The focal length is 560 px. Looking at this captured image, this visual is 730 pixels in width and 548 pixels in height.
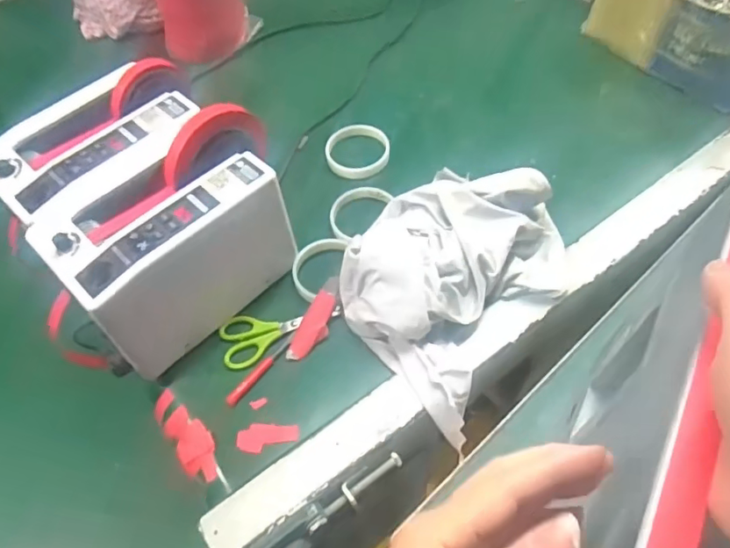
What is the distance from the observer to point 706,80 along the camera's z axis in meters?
0.733

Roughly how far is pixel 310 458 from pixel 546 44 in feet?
2.255

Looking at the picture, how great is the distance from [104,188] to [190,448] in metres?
0.270

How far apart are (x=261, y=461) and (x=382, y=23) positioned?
2.330ft

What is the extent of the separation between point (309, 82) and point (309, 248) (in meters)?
0.401

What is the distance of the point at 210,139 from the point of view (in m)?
0.554

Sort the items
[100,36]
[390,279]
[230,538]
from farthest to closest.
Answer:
[100,36], [390,279], [230,538]

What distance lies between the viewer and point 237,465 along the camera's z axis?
529 millimetres

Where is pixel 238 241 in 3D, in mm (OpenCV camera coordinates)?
(-127, -32, 559)

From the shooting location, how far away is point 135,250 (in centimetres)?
48.8

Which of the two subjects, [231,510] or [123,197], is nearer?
[231,510]

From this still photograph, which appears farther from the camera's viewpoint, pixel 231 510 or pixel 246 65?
pixel 246 65

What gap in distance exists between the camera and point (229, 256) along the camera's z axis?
0.562m

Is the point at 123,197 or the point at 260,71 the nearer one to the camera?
the point at 123,197

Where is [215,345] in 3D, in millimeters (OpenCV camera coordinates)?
(-159, 76, 591)

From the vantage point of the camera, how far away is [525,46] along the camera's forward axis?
0.839 m

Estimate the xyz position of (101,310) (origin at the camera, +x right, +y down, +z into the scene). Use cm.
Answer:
(-22.6, 3.1, 47.7)

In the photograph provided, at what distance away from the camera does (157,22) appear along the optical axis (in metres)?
0.930

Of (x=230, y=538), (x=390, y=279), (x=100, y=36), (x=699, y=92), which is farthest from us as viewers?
(x=100, y=36)

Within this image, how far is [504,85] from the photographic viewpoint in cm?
79.9

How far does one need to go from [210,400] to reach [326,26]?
0.633 m

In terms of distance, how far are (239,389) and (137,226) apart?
18.7 cm

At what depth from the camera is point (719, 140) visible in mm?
712
